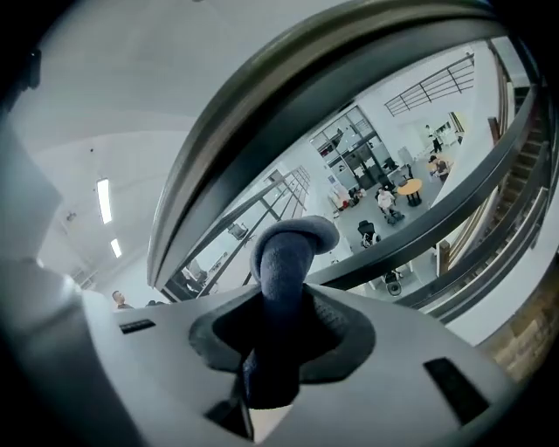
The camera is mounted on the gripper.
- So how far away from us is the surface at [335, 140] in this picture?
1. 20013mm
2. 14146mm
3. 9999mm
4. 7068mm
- 4.
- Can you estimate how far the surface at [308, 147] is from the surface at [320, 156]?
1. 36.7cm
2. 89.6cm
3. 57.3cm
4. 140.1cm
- 2.
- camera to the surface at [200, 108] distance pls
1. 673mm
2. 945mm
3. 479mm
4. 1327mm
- 4.
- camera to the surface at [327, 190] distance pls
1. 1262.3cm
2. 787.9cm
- 2.
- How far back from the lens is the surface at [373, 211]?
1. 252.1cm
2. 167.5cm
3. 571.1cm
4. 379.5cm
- 3.
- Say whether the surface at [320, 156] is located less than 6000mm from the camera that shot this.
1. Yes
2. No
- 2.
